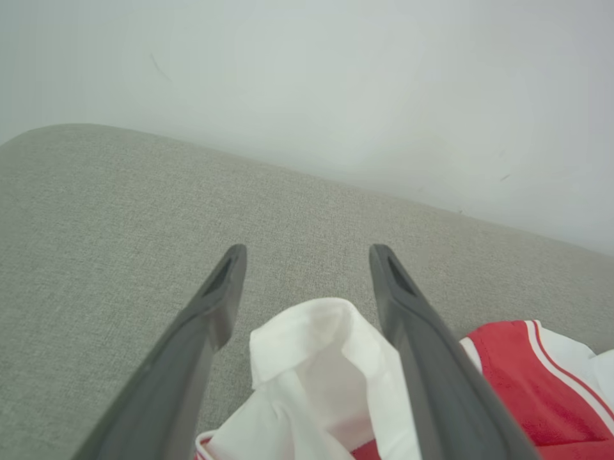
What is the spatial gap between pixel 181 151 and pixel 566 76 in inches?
19.37

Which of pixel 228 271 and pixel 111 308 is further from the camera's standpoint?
pixel 111 308

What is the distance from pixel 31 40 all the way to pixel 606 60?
0.792 metres

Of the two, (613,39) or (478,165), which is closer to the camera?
(613,39)

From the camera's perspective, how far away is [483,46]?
0.378 m

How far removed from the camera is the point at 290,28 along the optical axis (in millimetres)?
388

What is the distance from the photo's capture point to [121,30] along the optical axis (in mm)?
412

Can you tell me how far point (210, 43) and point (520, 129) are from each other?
452 millimetres

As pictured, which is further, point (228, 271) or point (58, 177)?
point (58, 177)

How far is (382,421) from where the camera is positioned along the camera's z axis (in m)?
0.118

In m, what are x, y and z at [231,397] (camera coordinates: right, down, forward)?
(-0.042, 0.094, 0.175)

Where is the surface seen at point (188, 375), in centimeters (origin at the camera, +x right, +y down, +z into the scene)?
(-2.4, 3.0, 6.5)

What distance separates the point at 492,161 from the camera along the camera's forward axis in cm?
48.0

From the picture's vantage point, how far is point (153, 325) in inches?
7.62

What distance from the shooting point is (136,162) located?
0.310 metres

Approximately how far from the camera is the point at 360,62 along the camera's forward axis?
40.7 cm

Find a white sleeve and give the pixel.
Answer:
(318, 358)

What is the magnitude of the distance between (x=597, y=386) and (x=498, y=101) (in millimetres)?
360
